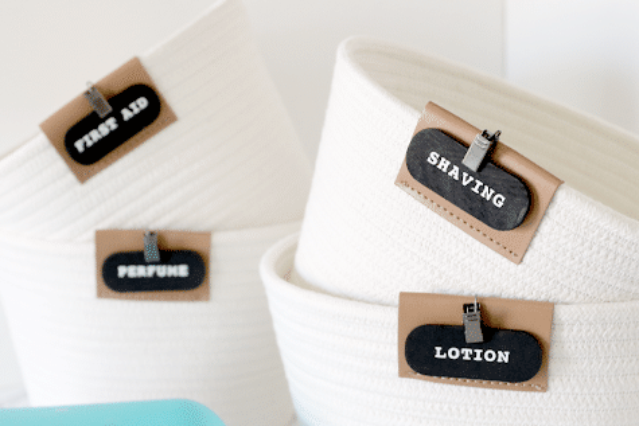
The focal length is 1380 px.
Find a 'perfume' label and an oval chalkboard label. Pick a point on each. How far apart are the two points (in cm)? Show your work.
'perfume' label: pixel (152, 273), depth ≈ 106.3 cm
Oval chalkboard label: pixel (472, 356), depth ≈ 82.7 cm
Gap in the image plane ≈ 22.7 cm
Depth gap = 106.3 − 82.7 = 23.6 cm
Total distance = √(gap in the image plane² + depth gap²) = √(22.7² + 23.6²) = 32.7 cm
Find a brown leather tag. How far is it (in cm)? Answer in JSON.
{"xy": [475, 186], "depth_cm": 80.6}
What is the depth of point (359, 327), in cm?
85.9
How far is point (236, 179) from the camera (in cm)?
107.8
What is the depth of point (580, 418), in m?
0.844
